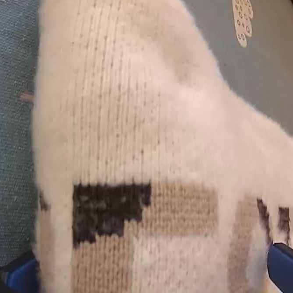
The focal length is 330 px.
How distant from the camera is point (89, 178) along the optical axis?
0.09m

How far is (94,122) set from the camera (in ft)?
0.31

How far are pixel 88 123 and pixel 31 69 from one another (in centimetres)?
5.1

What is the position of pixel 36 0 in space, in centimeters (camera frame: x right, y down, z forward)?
(-5.0, -6.6, 13.0)

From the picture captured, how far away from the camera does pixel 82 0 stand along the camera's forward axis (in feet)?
0.31

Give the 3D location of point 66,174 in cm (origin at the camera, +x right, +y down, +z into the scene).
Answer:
(-2.3, 0.8, 9.2)

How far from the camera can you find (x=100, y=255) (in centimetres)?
8.7

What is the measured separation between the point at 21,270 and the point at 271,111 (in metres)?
0.34

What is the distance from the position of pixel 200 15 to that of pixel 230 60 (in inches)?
2.10

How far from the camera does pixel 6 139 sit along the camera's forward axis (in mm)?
114

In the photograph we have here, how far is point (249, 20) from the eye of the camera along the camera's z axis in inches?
13.93

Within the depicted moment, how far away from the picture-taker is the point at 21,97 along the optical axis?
0.12 meters

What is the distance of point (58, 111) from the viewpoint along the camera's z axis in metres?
0.10

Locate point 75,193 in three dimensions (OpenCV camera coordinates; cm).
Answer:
(-2.0, 1.3, 9.1)

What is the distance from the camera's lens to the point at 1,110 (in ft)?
0.37
